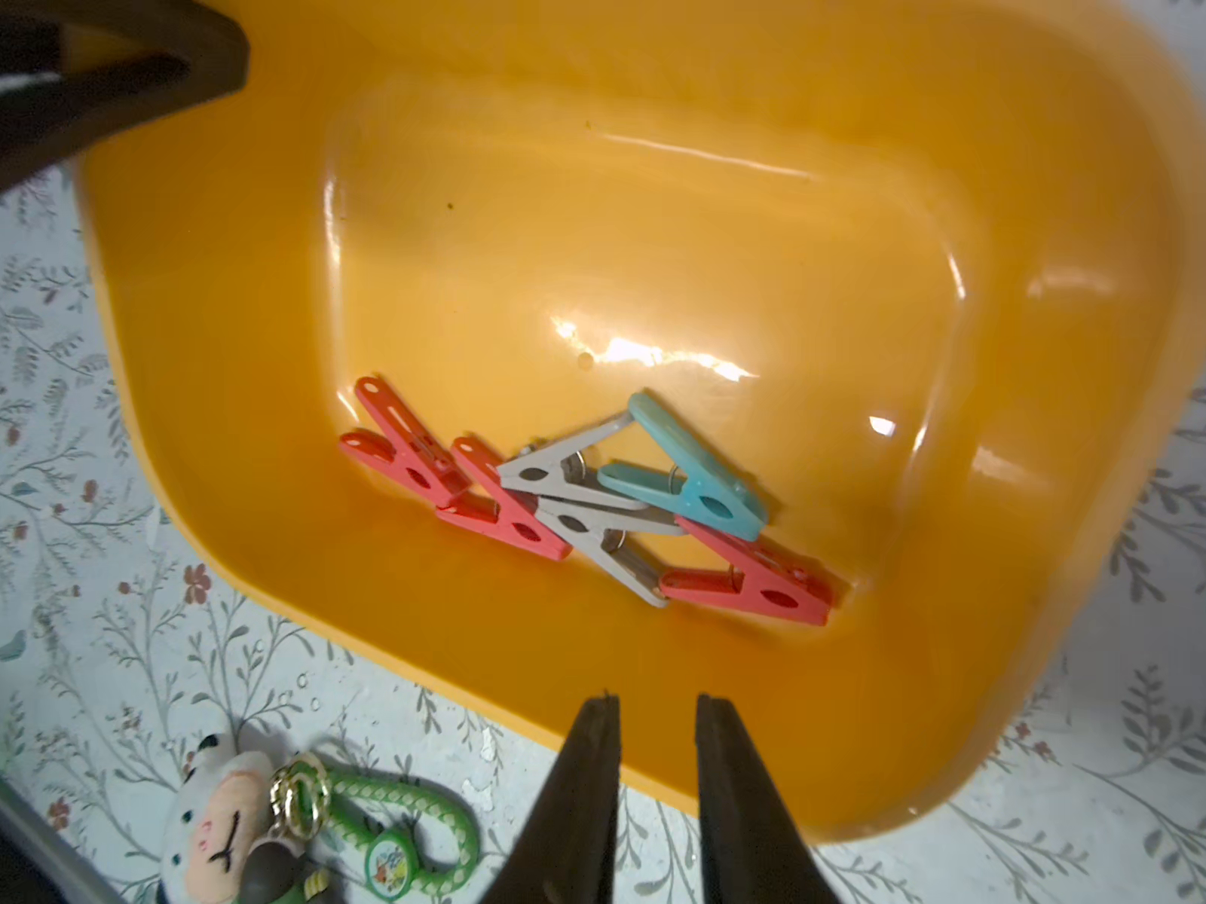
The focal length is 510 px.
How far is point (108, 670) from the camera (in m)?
0.257
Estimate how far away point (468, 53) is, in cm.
15.1
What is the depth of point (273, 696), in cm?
22.8
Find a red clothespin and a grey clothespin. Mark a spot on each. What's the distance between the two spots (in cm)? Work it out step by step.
Red clothespin: pixel (775, 588), depth ≈ 16.4 cm
Grey clothespin: pixel (594, 529), depth ≈ 17.8 cm
Gap across the image ≈ 6.2 cm
Depth gap = 17.8 - 16.4 = 1.4 cm
Total distance = sqrt(gap across the image^2 + depth gap^2) = sqrt(6.2^2 + 1.4^2) = 6.4 cm
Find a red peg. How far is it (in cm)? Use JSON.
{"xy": [503, 516], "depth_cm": 18.8}
